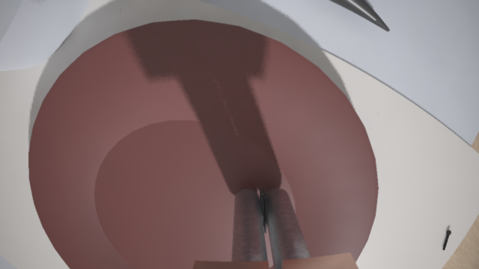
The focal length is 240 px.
Compute the displacement from the fingertips to the bolt in the end-effector frame.
Options: left: 18cm; down: 7cm; forward: 1cm | right: 18cm; up: 7cm; forward: 1cm | left: 18cm; up: 7cm; forward: 1cm | right: 18cm; down: 7cm; forward: 1cm
Answer: right: 18cm; down: 7cm; forward: 1cm
How far does the plate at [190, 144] sit from the gripper fingertips?
Options: 7cm | 5cm | 2cm | 3cm
Answer: 5cm
gripper has to go right for the surface at [391, 210]?
Options: Yes | No
Answer: Yes
Up or down in the image to point at the surface at [391, 210]?
Options: up | down
Answer: down
From what the wrist cam shows, up or down to be dead-on the surface at [370, 36]?
Options: up | down
Answer: up
For alignment with the surface at [370, 36], would you move the gripper left or right?
Options: right | left
Answer: right
In which direction and by how much should the end effector translate sideways to align with the surface at [337, 72]?
Options: left: 4cm | right: 4cm
Answer: right: 4cm
